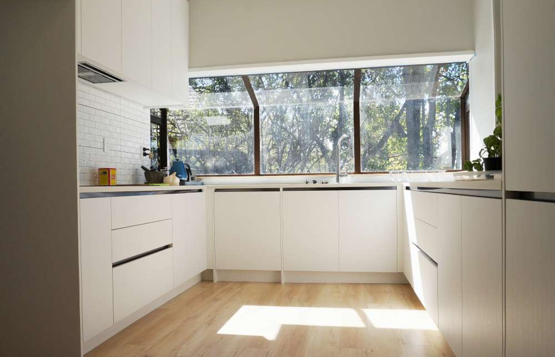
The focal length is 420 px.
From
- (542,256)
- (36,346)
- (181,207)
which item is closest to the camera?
(542,256)

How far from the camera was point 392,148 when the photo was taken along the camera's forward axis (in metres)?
4.21

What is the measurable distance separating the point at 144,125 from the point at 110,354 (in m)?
2.33

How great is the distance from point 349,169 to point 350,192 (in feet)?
2.02

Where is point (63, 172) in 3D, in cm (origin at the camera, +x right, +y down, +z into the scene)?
(-107, -3, 211)

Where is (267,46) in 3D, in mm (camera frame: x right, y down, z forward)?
(-100, -1280, 4070)

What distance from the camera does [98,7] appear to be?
259 centimetres

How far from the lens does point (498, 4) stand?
8.48ft

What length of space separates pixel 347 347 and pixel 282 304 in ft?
2.98

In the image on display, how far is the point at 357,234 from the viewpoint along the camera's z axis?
12.2ft

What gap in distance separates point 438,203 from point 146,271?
1885 mm

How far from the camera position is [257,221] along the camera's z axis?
3.84 meters

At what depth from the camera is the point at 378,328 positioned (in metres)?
2.58

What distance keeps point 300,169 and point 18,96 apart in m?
2.75

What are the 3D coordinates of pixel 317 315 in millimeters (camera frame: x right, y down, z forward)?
(270, 929, 2842)

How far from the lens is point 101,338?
2367mm

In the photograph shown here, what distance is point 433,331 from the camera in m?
2.51

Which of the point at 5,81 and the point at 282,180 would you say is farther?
the point at 282,180

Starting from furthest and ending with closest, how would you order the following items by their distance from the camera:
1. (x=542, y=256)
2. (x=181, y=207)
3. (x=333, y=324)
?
(x=181, y=207)
(x=333, y=324)
(x=542, y=256)

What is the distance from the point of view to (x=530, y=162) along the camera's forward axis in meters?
1.11

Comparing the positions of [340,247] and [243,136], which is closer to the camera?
[340,247]

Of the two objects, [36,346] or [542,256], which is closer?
[542,256]

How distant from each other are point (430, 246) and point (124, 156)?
8.42ft
